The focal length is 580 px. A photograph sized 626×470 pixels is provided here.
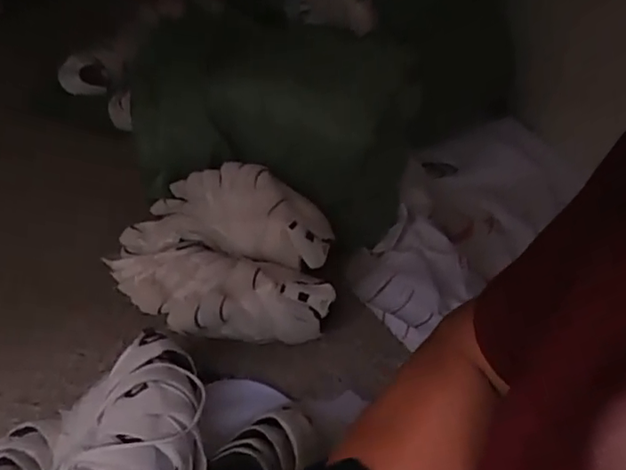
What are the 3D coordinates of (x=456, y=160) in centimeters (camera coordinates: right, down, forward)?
(33.3, -17.2, 132.8)

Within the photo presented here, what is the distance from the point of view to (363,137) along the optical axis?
1.005 metres

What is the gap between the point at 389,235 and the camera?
1.169 m

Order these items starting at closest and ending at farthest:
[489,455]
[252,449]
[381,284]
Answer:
1. [489,455]
2. [252,449]
3. [381,284]

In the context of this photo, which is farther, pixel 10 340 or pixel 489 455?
pixel 10 340

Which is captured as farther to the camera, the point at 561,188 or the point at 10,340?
the point at 561,188

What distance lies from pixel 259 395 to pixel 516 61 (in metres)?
1.108

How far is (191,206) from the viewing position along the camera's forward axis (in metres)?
1.129

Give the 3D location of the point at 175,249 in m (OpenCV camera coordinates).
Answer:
(-0.251, 0.027, 1.068)

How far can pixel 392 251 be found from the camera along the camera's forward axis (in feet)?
3.739

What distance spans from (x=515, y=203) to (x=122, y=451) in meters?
1.019

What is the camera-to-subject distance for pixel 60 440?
0.852 meters

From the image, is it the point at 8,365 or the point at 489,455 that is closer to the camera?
the point at 489,455

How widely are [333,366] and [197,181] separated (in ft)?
1.434

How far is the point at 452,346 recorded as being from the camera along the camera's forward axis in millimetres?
360

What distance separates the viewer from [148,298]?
1071 millimetres

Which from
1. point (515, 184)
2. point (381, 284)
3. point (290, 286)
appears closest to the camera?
point (290, 286)

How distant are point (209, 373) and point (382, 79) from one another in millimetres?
769

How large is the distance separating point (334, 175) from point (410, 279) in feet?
0.783

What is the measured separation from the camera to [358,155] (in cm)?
104.5

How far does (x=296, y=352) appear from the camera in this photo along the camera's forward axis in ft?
3.404

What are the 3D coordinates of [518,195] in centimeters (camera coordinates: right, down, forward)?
(49.2, -9.5, 136.4)
